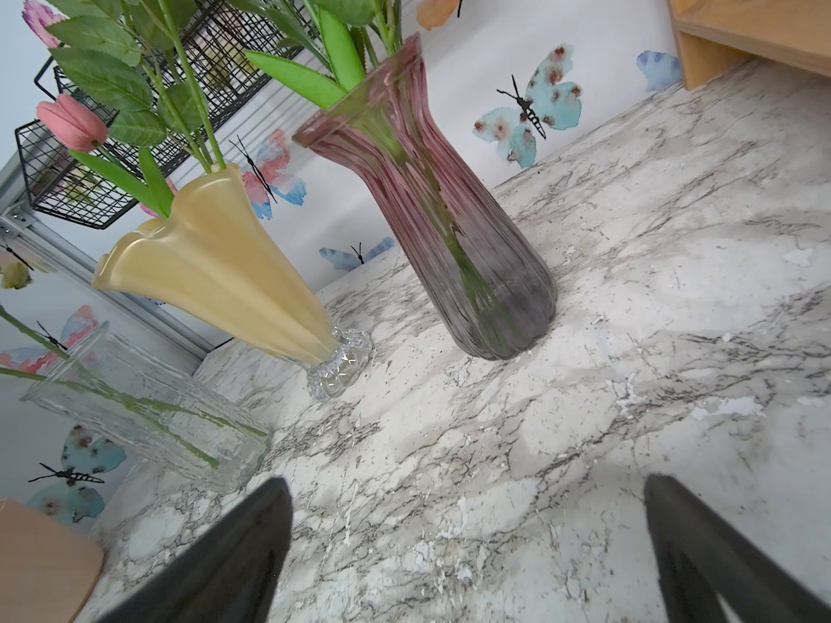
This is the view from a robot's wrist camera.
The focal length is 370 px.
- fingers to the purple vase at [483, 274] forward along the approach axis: 18.1 centimetres
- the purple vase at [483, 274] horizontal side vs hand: right
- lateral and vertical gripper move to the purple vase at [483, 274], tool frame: 1.6 centimetres right, 2.0 centimetres down
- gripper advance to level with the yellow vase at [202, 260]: 21.2 centimetres
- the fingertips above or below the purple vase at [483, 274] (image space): below
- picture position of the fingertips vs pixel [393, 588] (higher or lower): higher
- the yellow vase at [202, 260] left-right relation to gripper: left
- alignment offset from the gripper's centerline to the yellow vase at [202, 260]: 21.1 centimetres left, 2.4 centimetres down
